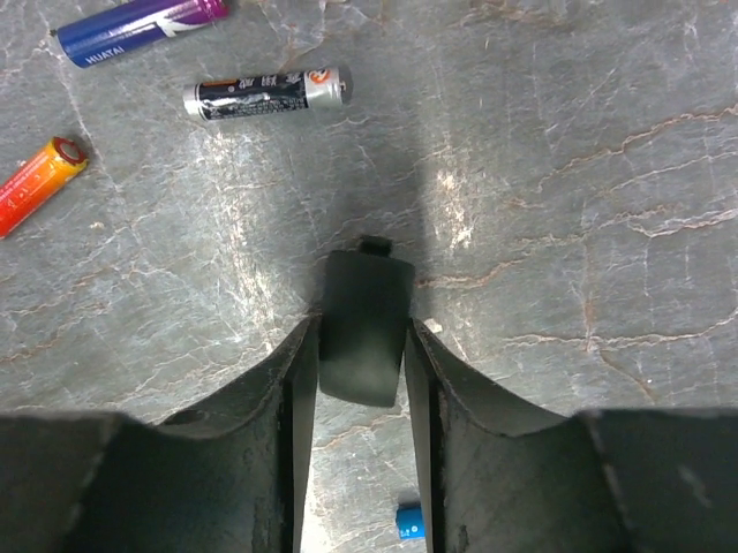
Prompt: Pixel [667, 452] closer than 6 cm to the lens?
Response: yes

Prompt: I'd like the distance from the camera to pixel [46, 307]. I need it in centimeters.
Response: 15.0 cm

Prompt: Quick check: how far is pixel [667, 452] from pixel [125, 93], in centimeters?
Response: 14.6 cm

